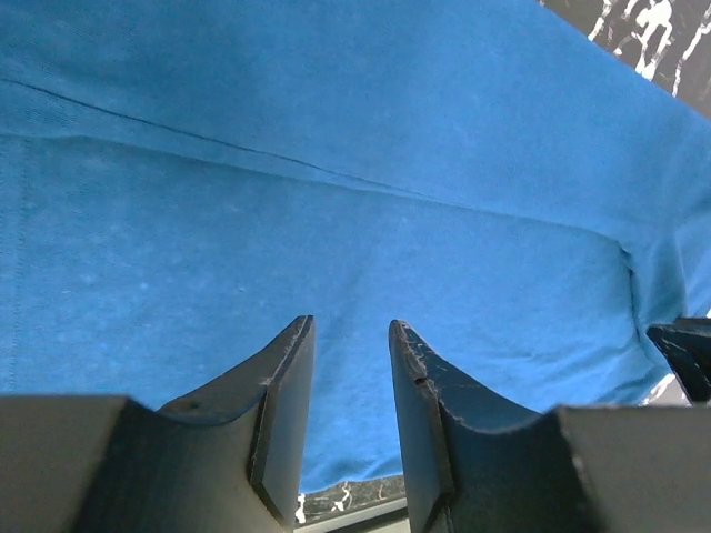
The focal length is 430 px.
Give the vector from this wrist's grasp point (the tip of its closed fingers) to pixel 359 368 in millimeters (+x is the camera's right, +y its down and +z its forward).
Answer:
(3, 42, 122)

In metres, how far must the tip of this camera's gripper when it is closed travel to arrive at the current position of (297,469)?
0.048

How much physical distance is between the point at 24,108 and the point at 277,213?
0.315 feet

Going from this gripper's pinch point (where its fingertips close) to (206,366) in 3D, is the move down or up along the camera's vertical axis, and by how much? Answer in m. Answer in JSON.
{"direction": "down", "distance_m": 0.030}

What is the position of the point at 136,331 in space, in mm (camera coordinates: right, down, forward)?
(-100, 28, 195)

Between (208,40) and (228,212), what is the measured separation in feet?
0.218

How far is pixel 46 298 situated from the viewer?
170mm

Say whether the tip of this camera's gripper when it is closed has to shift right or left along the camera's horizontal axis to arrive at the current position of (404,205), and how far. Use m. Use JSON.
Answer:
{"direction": "right", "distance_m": 0.027}

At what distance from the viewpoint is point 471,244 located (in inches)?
10.24

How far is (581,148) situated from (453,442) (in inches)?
9.72

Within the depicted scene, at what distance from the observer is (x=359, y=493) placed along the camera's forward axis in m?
0.350

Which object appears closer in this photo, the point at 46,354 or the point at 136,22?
the point at 136,22

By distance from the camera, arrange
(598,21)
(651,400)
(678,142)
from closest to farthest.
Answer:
1. (598,21)
2. (678,142)
3. (651,400)

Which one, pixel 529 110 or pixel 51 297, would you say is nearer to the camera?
pixel 51 297

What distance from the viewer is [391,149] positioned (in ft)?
0.672

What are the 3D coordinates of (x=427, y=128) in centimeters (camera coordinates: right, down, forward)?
(3.3, -6.8, 20.7)

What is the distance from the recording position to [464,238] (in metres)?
0.255

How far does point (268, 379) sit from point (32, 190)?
125mm

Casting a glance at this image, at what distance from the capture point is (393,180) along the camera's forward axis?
0.215 meters

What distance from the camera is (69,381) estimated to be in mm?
193

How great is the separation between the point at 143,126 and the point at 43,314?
0.088 metres

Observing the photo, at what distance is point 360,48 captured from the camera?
0.583ft

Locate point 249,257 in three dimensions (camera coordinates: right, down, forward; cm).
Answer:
(-5.0, -0.6, 20.2)

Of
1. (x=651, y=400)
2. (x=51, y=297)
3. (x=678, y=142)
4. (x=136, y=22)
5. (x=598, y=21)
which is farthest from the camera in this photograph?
(x=651, y=400)

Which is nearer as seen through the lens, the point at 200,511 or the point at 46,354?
the point at 200,511

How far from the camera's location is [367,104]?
0.623ft

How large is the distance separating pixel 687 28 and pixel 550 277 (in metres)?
0.167
